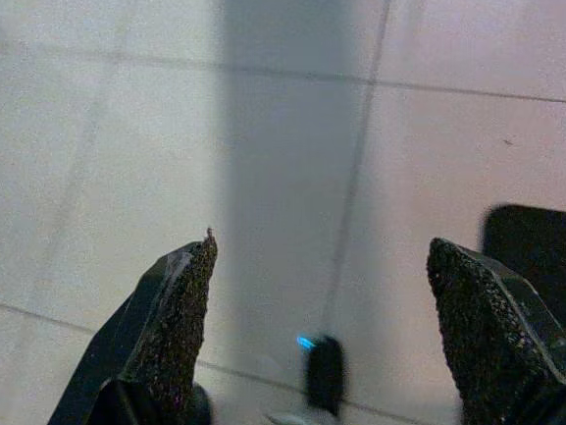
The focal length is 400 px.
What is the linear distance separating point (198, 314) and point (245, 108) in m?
0.791

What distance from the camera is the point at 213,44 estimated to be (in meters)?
0.917

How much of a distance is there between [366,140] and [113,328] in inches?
28.66

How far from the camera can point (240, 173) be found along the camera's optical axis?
2.637 feet

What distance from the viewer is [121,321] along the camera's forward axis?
7.6cm

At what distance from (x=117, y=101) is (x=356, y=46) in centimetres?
55.4

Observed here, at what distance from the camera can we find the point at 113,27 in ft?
3.280

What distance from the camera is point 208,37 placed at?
92.6cm

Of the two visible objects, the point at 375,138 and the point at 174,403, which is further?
the point at 375,138

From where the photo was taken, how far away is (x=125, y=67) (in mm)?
945

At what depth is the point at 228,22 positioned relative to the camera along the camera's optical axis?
0.931 m

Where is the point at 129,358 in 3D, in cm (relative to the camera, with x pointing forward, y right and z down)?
(6.9, -2.7, 2.5)

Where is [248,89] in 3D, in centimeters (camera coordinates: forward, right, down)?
(86.0, -7.4, -26.7)

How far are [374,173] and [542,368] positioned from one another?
0.686 meters

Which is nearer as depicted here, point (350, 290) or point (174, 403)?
point (174, 403)

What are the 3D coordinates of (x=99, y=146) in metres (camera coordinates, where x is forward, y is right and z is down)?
(0.882, -0.408, -0.146)

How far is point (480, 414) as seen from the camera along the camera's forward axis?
0.082m

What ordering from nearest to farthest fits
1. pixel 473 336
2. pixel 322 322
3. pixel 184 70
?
pixel 473 336 → pixel 322 322 → pixel 184 70

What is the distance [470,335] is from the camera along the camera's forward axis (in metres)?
0.088

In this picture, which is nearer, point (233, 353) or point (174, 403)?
point (174, 403)

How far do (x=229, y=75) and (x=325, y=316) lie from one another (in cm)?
55.9

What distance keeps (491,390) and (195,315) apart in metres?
0.066

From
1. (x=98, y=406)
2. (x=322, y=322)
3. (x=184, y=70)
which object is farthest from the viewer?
(x=184, y=70)
